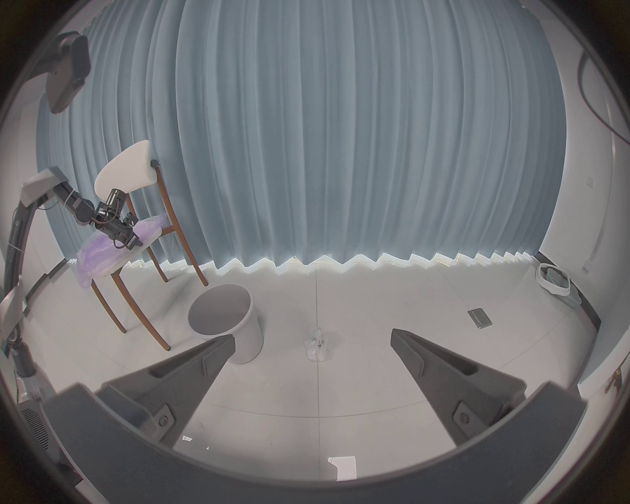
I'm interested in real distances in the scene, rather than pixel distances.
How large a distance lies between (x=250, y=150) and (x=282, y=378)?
95.3 centimetres

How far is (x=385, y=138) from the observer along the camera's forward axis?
0.632 meters

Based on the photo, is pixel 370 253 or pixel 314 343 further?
pixel 370 253

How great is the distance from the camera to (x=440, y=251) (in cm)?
91.6

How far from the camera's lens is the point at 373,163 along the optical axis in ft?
2.280

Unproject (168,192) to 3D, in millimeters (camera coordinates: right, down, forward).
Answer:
(-789, -331, 716)

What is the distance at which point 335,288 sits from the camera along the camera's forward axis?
83.3 centimetres

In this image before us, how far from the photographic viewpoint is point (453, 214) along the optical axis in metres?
0.777

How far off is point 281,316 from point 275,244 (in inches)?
14.84

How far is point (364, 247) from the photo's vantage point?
96.3cm

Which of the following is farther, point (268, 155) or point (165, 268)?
point (165, 268)

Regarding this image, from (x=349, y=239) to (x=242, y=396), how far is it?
0.836 metres

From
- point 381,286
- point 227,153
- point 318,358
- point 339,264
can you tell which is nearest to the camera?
point 318,358

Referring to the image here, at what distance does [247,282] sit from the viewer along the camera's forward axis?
0.894 m

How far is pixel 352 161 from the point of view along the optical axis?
2.187 ft

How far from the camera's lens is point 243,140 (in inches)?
26.90

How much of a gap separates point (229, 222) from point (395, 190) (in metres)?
0.893

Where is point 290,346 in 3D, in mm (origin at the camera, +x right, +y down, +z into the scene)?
(-87, 353, 594)

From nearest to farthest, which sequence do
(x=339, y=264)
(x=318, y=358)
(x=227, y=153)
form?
1. (x=318, y=358)
2. (x=227, y=153)
3. (x=339, y=264)

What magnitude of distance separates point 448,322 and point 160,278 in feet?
5.496

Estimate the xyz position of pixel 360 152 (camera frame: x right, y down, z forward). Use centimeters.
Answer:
(20.6, -44.0, 66.6)

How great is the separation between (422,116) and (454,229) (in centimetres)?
64.6

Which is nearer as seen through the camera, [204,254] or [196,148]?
[196,148]
